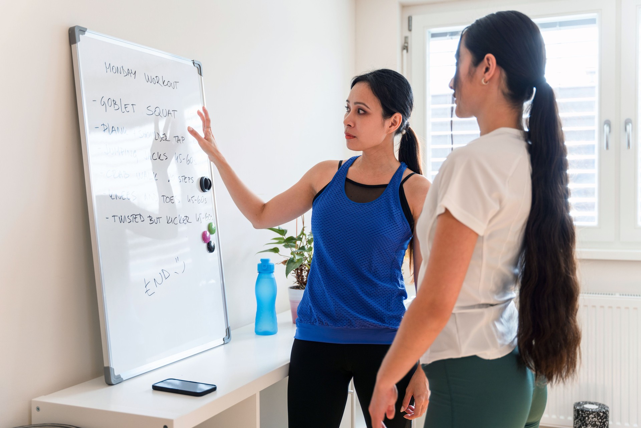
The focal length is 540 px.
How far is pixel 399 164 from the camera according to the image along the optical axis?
1449mm

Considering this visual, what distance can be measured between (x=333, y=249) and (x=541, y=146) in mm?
638

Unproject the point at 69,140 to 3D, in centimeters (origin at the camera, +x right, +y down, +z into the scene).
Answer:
(-60, -18, 129)

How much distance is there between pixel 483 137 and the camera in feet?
2.83

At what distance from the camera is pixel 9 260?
3.81 feet

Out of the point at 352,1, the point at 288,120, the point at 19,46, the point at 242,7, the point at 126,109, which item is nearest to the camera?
the point at 19,46

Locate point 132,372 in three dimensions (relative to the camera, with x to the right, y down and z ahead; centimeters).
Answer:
(-47, 39, 134)

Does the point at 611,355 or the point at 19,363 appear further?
the point at 611,355

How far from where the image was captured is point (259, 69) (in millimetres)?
2111

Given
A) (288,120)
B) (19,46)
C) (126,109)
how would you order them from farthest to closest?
(288,120) → (126,109) → (19,46)

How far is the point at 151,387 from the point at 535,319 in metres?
0.88

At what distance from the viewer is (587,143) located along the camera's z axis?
9.29 ft

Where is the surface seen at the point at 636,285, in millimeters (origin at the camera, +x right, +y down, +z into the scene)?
(1602, 363, 2742)

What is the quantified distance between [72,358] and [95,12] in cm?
86

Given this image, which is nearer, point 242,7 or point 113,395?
point 113,395

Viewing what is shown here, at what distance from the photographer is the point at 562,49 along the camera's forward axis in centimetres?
288

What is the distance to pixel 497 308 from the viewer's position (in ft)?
2.91

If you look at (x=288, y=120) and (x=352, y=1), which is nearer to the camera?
(x=288, y=120)

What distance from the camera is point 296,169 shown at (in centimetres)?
244

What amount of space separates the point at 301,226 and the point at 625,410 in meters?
1.83

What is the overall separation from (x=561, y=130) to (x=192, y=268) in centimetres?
109

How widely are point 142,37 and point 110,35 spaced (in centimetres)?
13

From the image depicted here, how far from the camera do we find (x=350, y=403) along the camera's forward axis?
2078 mm
